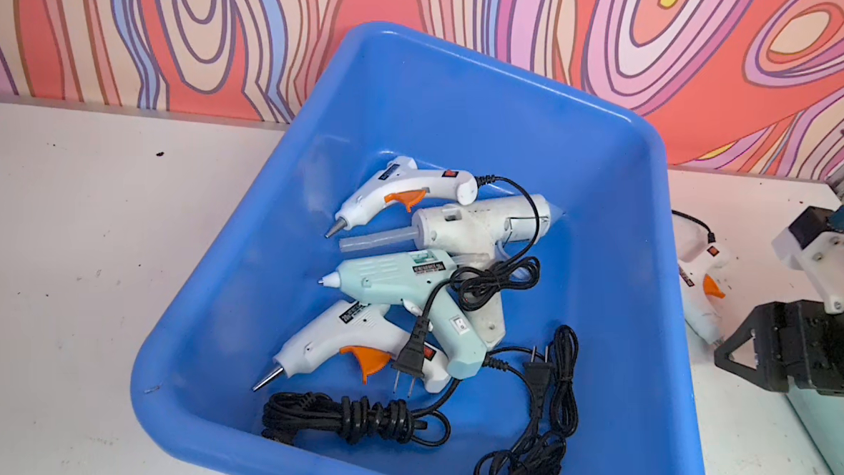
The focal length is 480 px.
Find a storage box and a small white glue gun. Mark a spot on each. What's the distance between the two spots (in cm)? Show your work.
Storage box: at (409, 95), depth ≈ 48.5 cm
Small white glue gun: at (404, 184), depth ≈ 47.4 cm
Offset in the image plane ≈ 8.7 cm
Depth offset = 48.5 − 47.4 = 1.1 cm
Distance = √(offset in the image plane² + depth offset²) = √(8.7² + 1.1²) = 8.8 cm
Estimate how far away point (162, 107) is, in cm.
51.6
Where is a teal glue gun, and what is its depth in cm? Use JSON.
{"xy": [399, 277], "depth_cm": 39.0}
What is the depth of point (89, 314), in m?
0.363
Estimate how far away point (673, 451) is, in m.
0.282
